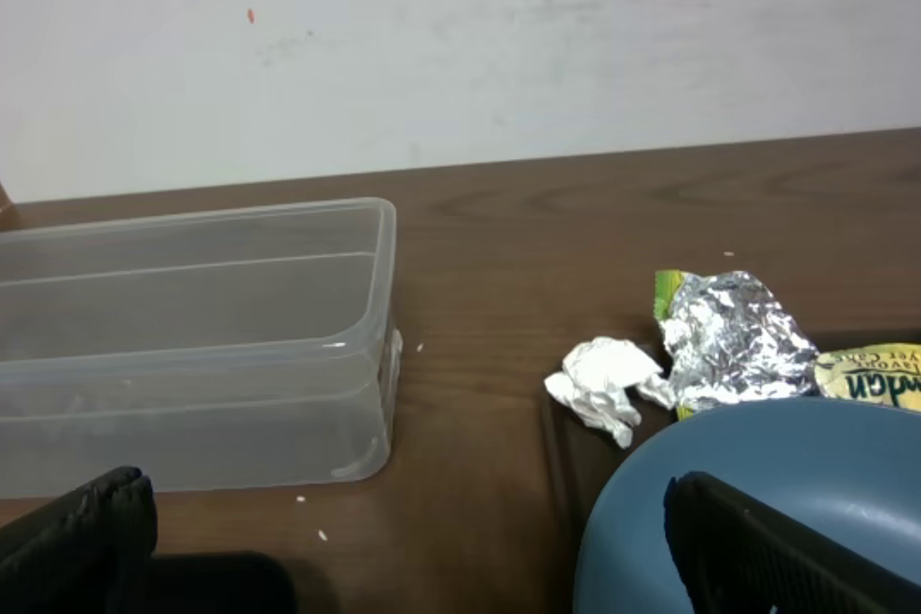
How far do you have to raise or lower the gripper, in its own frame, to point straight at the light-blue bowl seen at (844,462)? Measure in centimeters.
8.1 centimeters down
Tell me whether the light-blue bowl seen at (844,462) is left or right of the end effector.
right
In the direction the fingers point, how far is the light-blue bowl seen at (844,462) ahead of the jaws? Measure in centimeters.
10.0 centimeters
